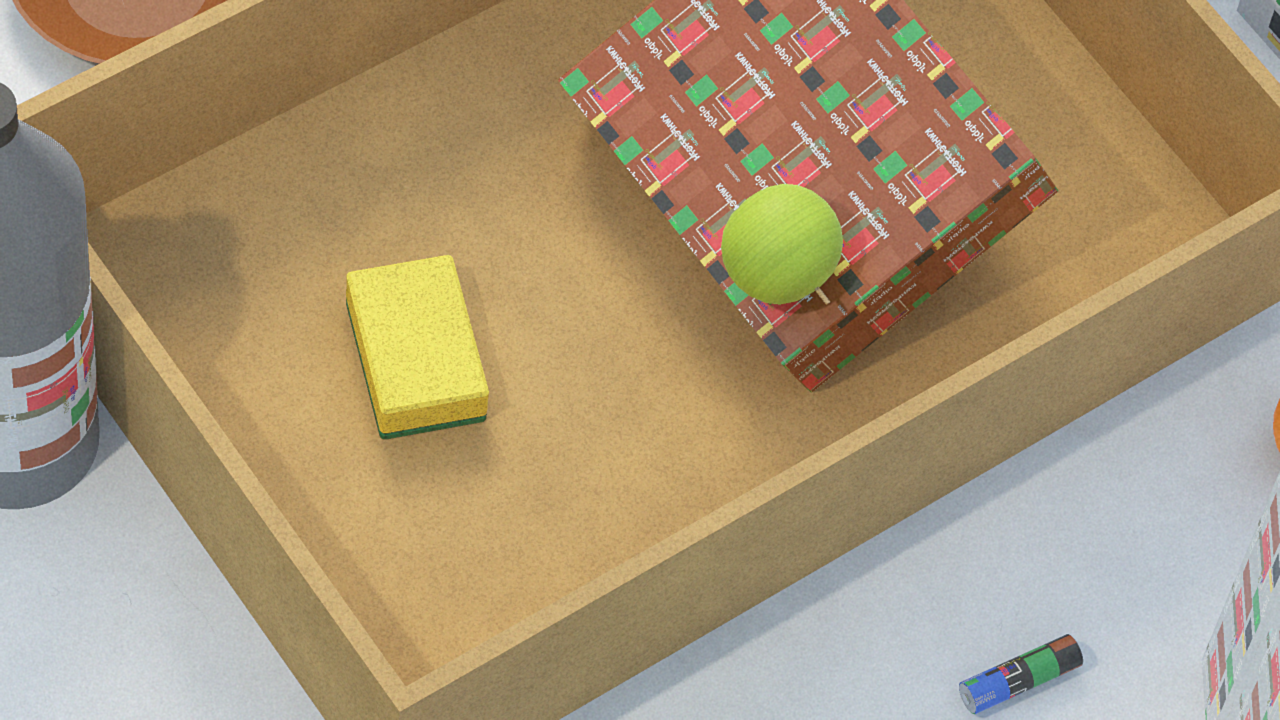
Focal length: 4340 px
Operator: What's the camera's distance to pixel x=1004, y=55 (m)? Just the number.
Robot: 2.5
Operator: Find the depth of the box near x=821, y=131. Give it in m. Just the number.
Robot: 2.3
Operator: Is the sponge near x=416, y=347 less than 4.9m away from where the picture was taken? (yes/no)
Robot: yes
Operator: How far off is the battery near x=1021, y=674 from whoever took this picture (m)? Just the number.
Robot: 2.2
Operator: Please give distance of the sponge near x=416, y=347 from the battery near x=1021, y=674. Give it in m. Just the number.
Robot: 0.4
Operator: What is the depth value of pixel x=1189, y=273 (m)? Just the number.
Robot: 2.3
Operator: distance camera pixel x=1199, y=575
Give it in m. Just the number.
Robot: 2.3
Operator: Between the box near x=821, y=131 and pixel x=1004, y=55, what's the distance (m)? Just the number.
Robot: 0.2
